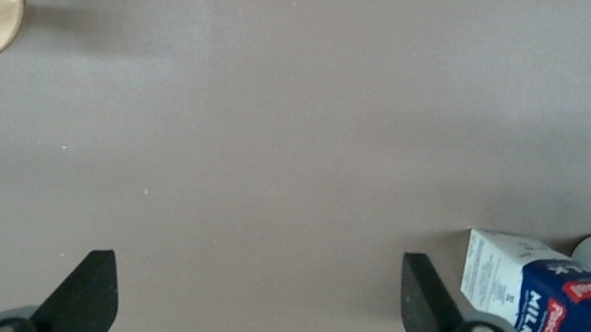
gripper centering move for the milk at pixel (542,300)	Right 8.5 in, then down 4.7 in
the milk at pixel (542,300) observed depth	15.3 in
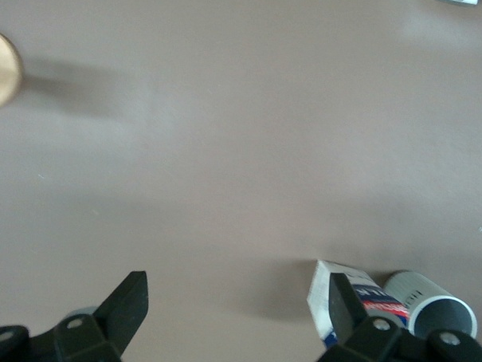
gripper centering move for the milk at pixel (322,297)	Right 3.9 in, then down 5.1 in
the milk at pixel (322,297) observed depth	16.7 in
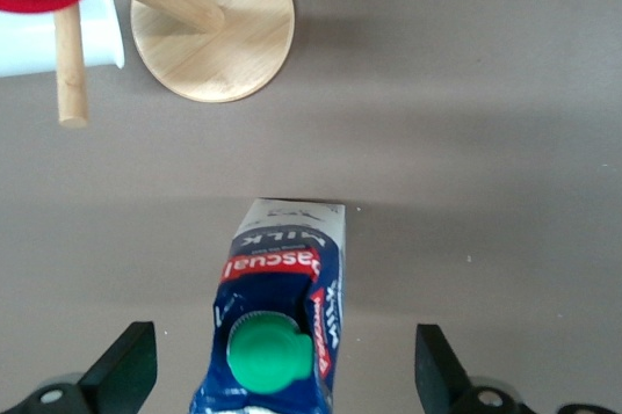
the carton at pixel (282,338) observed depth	7.3 in
